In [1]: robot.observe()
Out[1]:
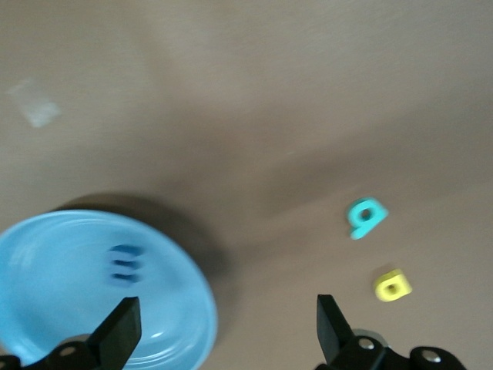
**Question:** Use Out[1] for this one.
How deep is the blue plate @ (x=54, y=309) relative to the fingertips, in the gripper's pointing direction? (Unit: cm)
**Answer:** 10.8 cm or so.

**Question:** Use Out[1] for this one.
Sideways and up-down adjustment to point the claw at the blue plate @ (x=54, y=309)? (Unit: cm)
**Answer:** The move is 17.2 cm left and 6.1 cm down.

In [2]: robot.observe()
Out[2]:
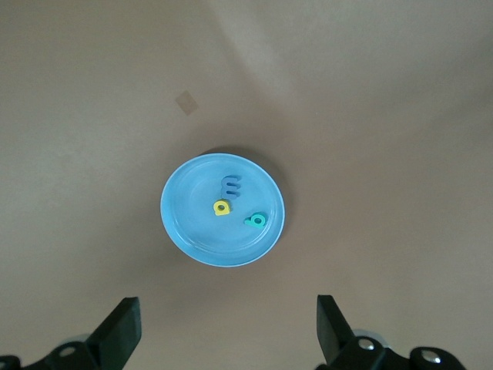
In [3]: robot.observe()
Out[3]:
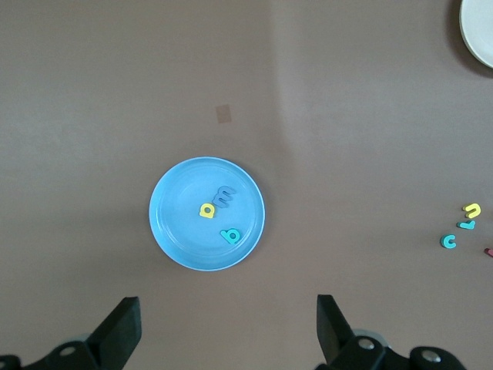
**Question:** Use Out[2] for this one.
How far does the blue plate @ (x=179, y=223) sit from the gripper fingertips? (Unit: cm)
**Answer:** approx 35.0 cm

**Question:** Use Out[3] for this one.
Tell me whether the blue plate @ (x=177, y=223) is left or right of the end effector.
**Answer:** left

